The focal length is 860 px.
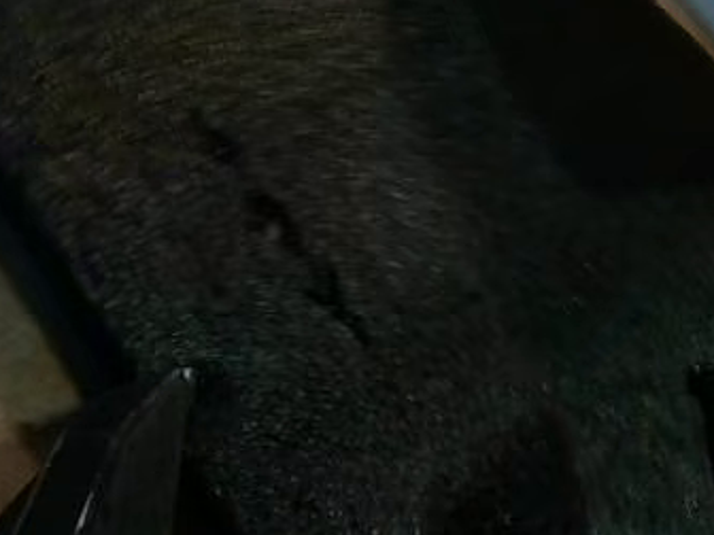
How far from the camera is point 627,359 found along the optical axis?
130mm

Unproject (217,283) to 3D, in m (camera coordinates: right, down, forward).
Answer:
(-0.018, 0.002, 0.113)

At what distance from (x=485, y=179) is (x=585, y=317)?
27 millimetres

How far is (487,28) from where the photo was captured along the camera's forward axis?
6.07 inches

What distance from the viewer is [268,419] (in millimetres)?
107

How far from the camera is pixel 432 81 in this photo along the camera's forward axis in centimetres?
14.4

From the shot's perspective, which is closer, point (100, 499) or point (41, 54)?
point (100, 499)

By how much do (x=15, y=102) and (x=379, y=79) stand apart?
0.055 meters

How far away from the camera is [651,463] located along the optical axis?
12.1 cm

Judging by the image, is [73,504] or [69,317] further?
[69,317]

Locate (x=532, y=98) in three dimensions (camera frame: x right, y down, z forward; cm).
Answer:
(3.1, -2.9, 15.0)

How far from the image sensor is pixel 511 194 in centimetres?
13.8

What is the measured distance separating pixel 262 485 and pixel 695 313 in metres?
0.079

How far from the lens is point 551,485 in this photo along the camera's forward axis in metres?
0.115

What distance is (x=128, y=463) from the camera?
0.085m

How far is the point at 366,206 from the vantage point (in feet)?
0.416

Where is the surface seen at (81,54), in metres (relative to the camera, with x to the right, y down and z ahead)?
(-0.041, -0.032, 0.129)

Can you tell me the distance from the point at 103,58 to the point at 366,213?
0.150ft

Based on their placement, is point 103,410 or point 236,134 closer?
point 103,410

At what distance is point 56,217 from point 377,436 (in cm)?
5.2
